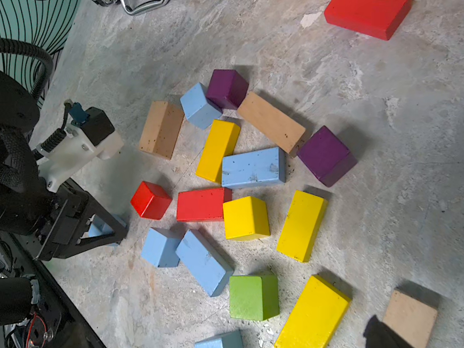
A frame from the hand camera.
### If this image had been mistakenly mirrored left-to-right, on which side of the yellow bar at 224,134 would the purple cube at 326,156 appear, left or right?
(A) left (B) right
A

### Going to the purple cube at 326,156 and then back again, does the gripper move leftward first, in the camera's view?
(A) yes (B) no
B

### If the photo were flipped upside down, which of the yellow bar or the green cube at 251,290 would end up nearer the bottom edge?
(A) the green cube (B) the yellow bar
B

